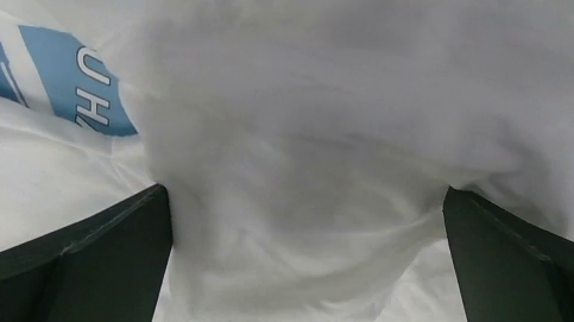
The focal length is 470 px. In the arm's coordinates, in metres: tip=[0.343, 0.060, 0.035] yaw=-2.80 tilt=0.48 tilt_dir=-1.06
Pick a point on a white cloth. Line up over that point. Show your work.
White cloth: pixel (336, 39)
Spot straight below the gripper: (308, 197)
Gap right in the picture ~ 0.007 m
Gap up in the picture ~ 0.050 m
Picture right, in the arm's axes = (cos(yaw), sin(yaw)) = (cos(-2.80), sin(-2.80)) = (-0.942, -0.335)
Picture up, in the arm's axes = (-sin(yaw), cos(yaw)) = (0.335, -0.942)
Move = gap right * picture right + gap up * picture up = 0.007 * (-0.942, -0.335) + 0.050 * (0.335, -0.942) = (0.010, -0.049) m
New position = tip + move = (0.343, 0.060) + (0.010, -0.049) = (0.353, 0.011) m
Distance to move = sqrt(0.010**2 + (-0.049)**2) = 0.050 m
Lined up to begin with (within 0.02 m)? 0.050 >= 0.02, so no
